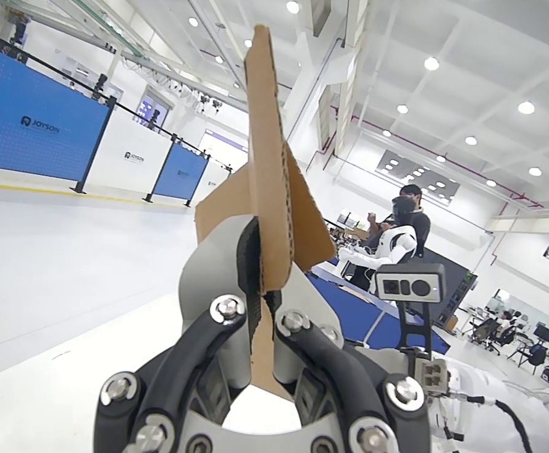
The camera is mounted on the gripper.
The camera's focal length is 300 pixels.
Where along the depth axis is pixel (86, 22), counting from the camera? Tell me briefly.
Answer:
Around 5.4 meters.
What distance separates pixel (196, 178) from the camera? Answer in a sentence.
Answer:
It's about 5.2 meters away.
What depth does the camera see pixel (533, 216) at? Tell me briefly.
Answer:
Close to 6.8 meters.
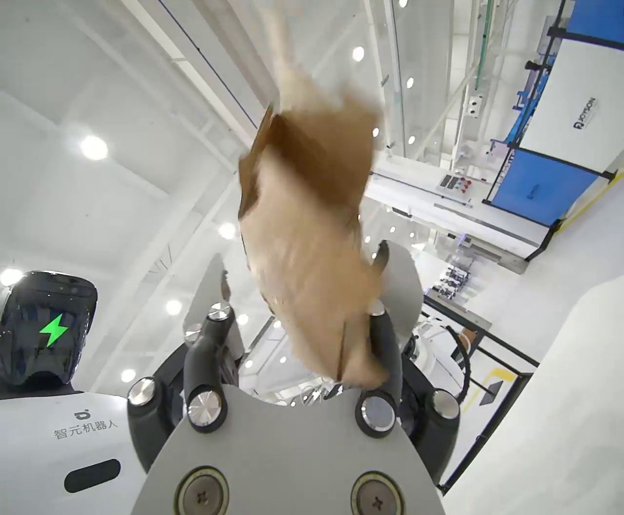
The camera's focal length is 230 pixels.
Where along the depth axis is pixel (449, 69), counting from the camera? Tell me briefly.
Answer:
Around 4.2 meters.
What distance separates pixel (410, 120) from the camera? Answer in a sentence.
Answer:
It's about 4.6 meters away.
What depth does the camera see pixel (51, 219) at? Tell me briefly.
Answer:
Close to 2.3 meters.
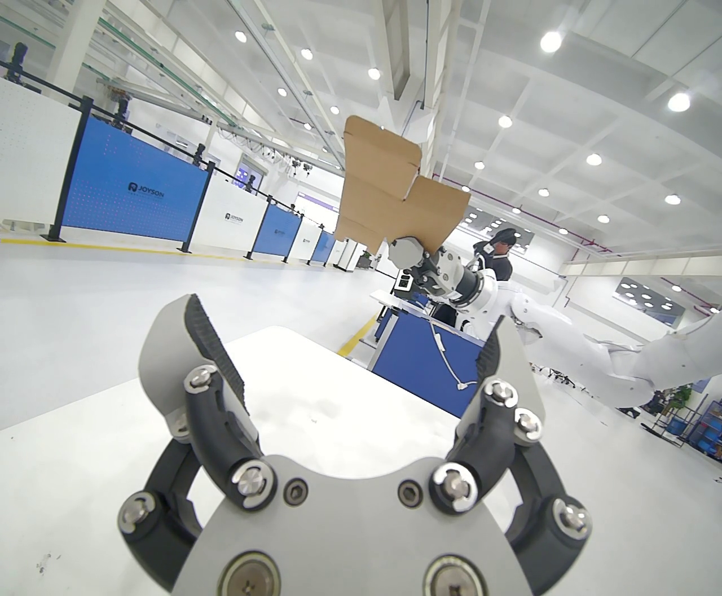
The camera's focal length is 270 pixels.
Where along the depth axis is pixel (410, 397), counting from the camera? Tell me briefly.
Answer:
Around 0.7 meters.
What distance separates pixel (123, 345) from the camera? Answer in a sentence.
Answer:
It's about 1.4 meters away.
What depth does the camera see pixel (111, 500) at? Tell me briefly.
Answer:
Close to 0.2 meters.
